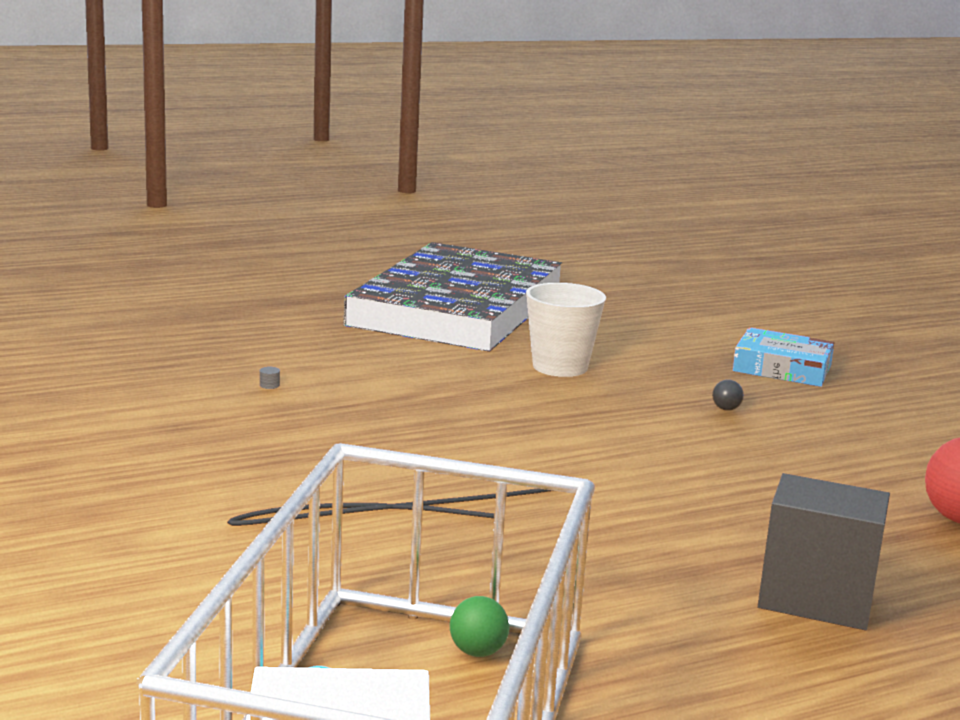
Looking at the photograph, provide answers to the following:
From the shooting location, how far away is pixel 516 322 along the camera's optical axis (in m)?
1.592

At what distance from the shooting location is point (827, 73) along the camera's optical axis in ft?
11.759

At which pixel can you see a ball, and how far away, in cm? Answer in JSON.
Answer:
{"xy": [479, 626], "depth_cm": 93.0}

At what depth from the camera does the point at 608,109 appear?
9.606ft

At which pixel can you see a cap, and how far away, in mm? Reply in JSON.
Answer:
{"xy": [269, 377], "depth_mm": 1375}

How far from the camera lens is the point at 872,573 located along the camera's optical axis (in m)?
0.996

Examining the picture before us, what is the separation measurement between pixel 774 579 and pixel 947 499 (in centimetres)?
22.1

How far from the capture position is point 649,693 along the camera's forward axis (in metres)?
0.922

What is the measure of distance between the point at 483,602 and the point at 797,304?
2.985 feet

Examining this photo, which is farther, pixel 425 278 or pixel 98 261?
pixel 98 261

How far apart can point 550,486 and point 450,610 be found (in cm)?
12.2

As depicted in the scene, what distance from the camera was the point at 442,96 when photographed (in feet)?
9.723

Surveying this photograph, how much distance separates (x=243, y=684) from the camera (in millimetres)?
906

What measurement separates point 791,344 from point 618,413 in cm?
24.7

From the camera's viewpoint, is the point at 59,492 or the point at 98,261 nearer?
the point at 59,492

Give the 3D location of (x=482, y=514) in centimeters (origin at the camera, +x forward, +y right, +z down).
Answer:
(114.4, 0.2, 12.3)

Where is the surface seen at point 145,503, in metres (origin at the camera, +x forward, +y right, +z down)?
(1.136, -0.265, 0.114)

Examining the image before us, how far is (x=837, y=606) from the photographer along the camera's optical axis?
39.84 inches

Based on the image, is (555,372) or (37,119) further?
(37,119)
